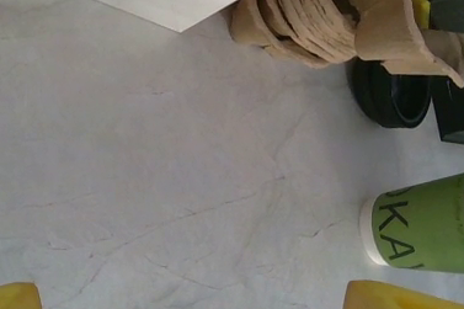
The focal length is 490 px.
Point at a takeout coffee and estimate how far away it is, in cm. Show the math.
Location: (453, 222)
Edges: (455, 175), (455, 272)
Apparent size = 272 - 175 = 97 px
Physical size ≈ 7.3 cm
Depth = focal length × physical size / apparent size = 490 × 7.3 / 97 = 36.9 cm
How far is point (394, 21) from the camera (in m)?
0.28
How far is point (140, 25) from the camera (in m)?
0.32
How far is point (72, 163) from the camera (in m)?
0.26
